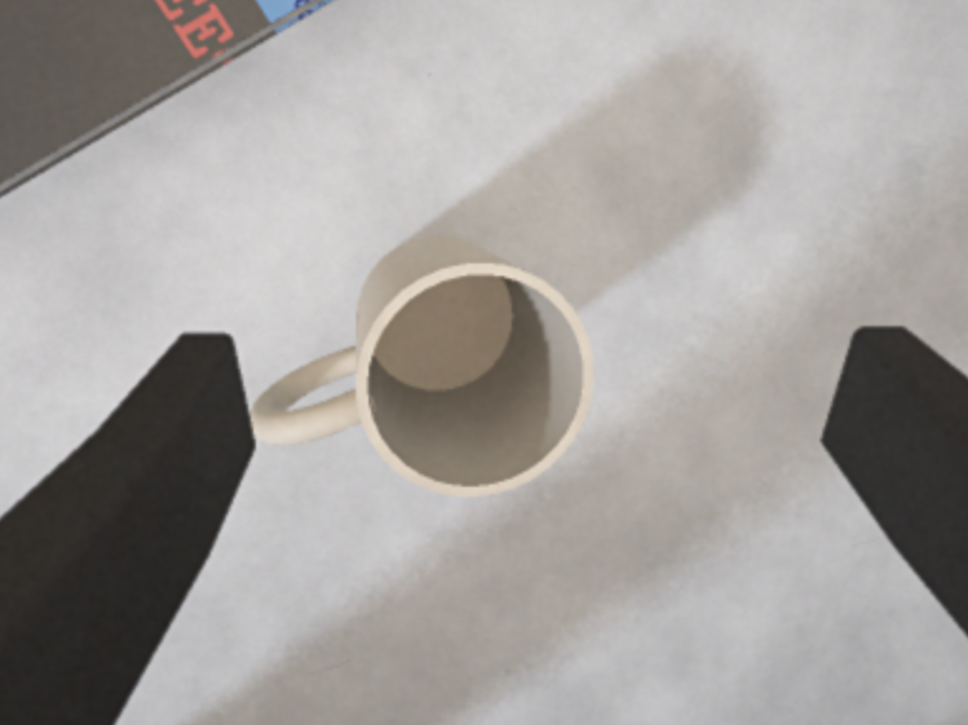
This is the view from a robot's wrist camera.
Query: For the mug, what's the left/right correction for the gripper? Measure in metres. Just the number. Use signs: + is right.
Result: -0.021
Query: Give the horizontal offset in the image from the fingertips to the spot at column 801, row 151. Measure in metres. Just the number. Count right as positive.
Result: 0.131
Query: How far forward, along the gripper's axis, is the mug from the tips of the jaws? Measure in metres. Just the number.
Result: 0.142
